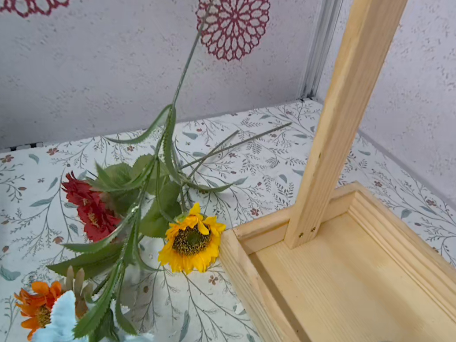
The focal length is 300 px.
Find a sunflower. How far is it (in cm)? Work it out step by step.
Pixel: (193, 236)
Edges: (174, 271), (208, 217)
Apparent size = √((208 − 174)² + (271 − 217)²) = 64 px
True size ≈ 7.7 cm
Distance from the camera = focal length × true size ÷ apparent size = 300 × 7.7 ÷ 64 = 36.1 cm
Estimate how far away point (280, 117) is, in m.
0.68
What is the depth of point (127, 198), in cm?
38.9
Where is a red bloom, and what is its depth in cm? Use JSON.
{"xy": [99, 217], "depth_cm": 35.8}
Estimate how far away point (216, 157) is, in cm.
54.6
